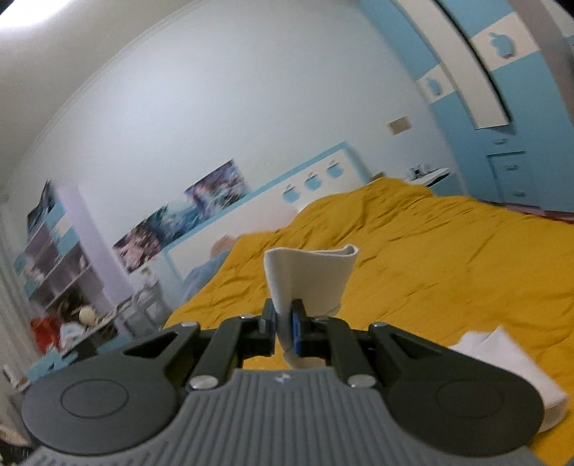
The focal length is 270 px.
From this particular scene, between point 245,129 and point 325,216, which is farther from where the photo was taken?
point 245,129

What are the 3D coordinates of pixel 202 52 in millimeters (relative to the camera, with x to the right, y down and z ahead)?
(-655, -1419, 1552)

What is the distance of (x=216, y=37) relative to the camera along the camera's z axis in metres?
1.522

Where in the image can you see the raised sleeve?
[308,276]

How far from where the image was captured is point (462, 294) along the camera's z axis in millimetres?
390

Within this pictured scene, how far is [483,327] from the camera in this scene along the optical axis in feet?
0.976

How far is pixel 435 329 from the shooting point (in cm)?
36.5

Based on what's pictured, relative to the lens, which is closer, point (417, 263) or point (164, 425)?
point (164, 425)

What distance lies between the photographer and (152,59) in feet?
5.127

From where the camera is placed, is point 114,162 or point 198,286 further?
point 114,162

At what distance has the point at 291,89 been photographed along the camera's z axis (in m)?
1.600

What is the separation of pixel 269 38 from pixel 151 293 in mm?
2082

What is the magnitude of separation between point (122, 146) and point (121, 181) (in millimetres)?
281

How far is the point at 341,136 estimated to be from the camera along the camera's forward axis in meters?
1.654

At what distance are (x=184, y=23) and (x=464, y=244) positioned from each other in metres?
2.389

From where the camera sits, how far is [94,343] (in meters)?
1.552

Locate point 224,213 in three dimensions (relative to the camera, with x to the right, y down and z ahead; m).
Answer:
(-0.423, -0.188, 1.696)

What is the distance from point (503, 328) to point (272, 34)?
6.883 feet
